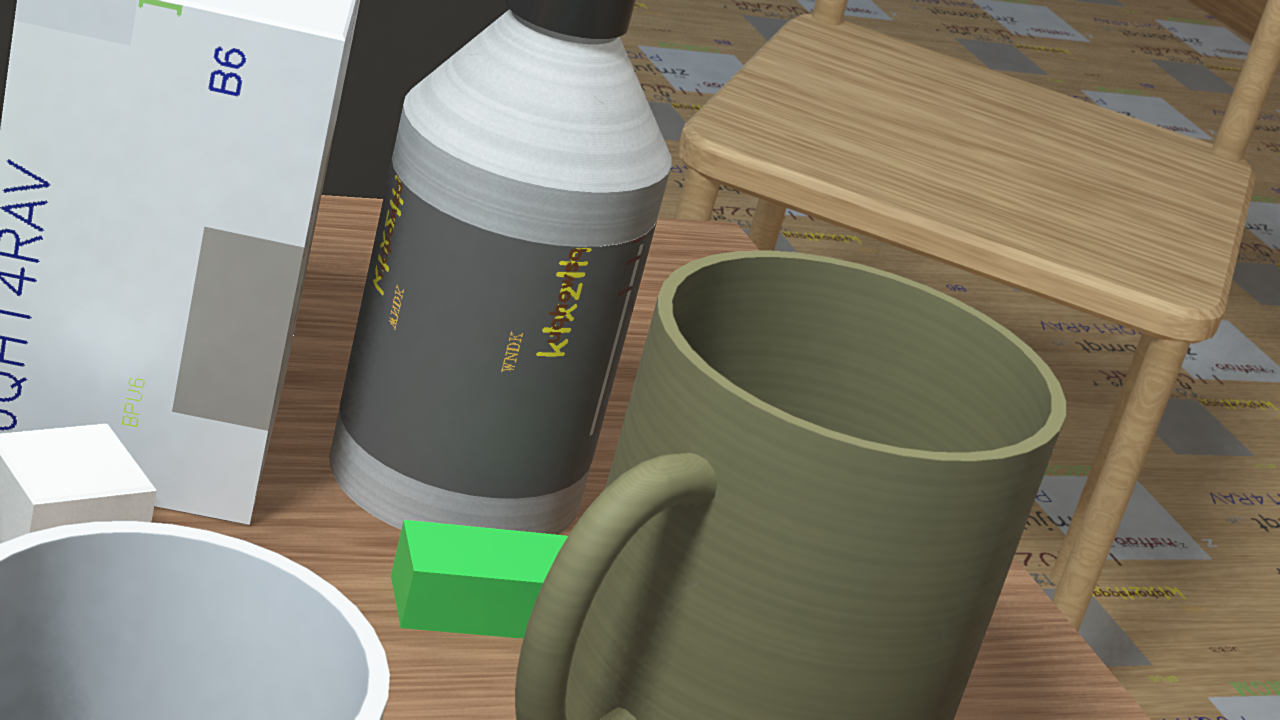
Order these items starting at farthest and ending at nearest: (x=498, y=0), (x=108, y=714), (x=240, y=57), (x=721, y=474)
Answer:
(x=498, y=0)
(x=240, y=57)
(x=721, y=474)
(x=108, y=714)

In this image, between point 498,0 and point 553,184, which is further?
point 498,0

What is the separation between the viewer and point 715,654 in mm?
474

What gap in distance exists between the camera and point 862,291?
525 mm

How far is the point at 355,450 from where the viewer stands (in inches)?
23.43

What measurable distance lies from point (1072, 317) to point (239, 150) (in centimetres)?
245.8

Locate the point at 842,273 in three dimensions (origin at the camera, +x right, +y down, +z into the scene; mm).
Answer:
(45, -19, 524)

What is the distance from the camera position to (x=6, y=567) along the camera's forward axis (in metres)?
0.364

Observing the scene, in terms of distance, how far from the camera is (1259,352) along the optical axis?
2956 mm

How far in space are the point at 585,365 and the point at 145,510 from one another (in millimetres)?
113

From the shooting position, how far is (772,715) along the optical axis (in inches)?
18.76

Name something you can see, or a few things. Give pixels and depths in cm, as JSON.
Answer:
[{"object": "block", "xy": [469, 577], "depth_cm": 55.1}]

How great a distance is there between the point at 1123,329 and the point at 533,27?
2441mm

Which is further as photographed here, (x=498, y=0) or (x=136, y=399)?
(x=498, y=0)

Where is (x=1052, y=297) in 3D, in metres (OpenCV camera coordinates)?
(0.311, -0.047, 1.797)

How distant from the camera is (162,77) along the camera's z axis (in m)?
0.524

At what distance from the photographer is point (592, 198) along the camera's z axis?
0.553 metres

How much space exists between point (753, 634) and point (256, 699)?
117 millimetres
